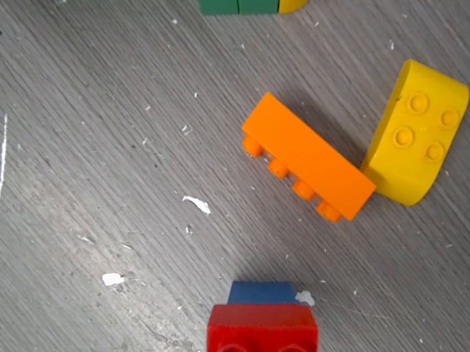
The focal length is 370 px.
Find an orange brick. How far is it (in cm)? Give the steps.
Pixel: (305, 155)
Endpoints: (250, 115), (360, 209)
Span in pixels = √((360 - 250)² + (209 - 115)²) = 145 px
Real span ≈ 6.2 cm
Depth = focal length · real span / span in pixels = 370 · 6.2 / 145 = 15.8 cm
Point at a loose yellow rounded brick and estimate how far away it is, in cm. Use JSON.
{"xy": [415, 133], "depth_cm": 17.4}
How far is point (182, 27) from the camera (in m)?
0.190
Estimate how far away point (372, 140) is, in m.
0.193
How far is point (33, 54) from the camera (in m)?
0.191
